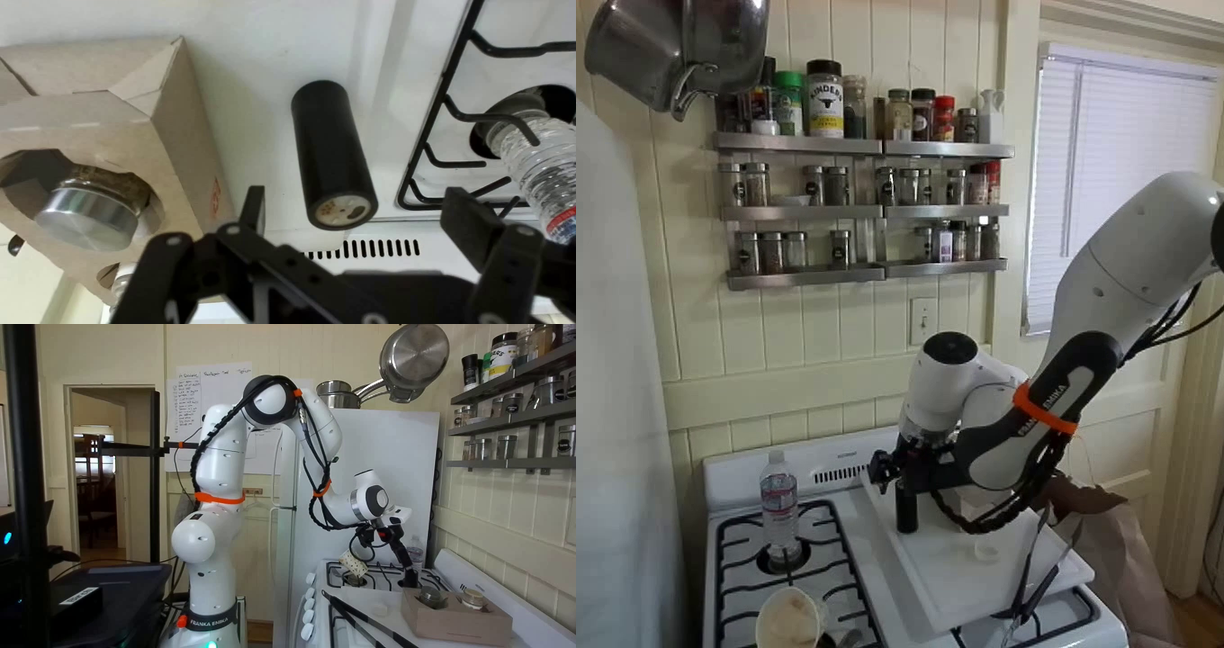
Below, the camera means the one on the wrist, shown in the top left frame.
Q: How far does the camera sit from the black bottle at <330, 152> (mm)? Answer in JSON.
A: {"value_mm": 178}
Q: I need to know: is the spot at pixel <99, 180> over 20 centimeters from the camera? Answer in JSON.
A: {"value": false}
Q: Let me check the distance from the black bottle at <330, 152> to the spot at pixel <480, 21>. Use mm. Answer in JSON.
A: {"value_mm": 164}
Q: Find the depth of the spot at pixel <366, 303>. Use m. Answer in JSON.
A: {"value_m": 0.073}
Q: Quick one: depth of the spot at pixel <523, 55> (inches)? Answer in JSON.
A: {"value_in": 9.0}
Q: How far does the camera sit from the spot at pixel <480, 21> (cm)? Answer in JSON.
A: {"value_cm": 24.1}
